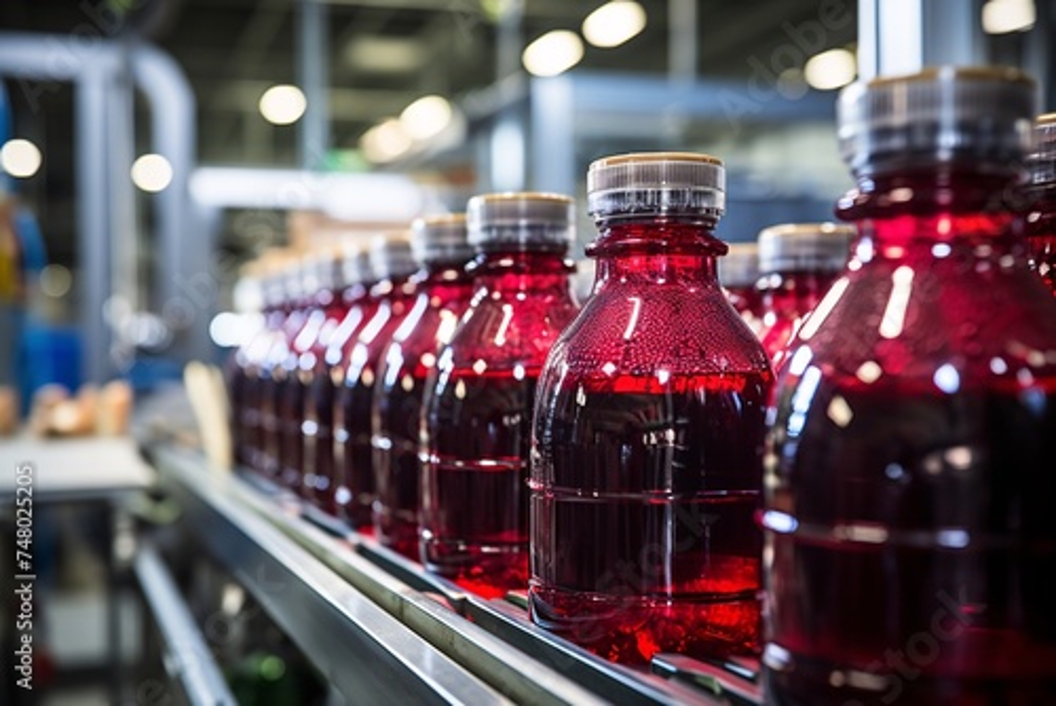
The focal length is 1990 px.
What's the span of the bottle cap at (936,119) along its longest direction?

0.05m

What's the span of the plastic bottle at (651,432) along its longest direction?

0.15m

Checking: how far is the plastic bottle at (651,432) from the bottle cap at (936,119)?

0.14m

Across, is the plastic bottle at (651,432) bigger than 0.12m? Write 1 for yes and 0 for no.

0

